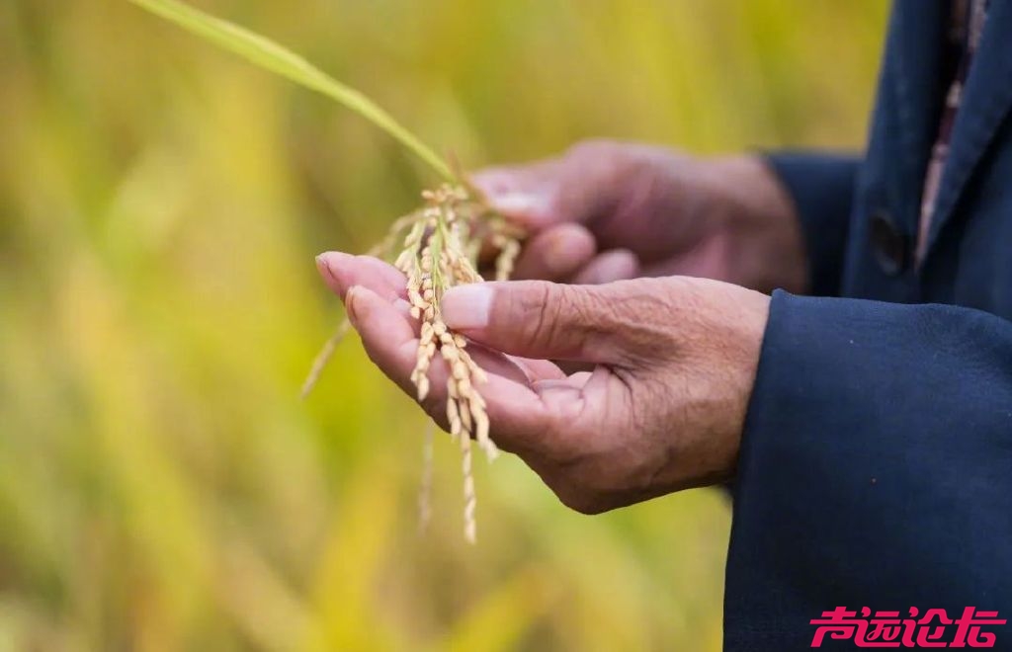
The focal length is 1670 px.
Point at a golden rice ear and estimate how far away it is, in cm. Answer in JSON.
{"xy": [425, 288], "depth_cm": 62.0}
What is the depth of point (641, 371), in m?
0.607
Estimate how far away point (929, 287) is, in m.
0.722
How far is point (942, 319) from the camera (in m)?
0.602
